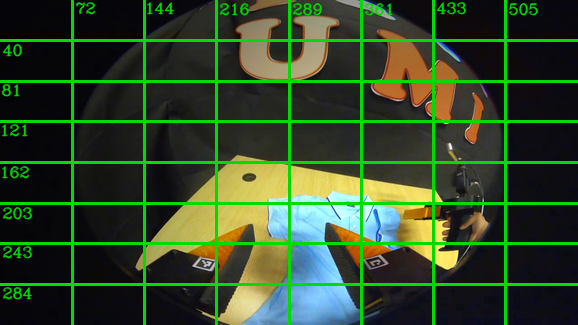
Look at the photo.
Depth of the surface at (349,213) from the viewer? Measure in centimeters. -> The surface at (349,213) sits about 40.7 cm away.
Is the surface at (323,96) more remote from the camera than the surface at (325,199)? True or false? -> false
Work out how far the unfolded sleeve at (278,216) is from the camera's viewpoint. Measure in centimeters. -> Roughly 39.9 cm from the viewpoint.
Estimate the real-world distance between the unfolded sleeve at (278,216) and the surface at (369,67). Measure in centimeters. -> Approximately 57.3 cm.
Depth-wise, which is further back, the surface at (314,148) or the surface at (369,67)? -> It would be the surface at (314,148).
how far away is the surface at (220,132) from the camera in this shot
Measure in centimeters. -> It's about 53.2 cm away.
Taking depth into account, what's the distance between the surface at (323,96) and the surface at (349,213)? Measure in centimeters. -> Looks like 42.0 cm.
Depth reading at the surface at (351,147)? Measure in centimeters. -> Close to 49.5 cm.
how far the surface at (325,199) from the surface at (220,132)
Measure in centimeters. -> Just about 49.7 cm.
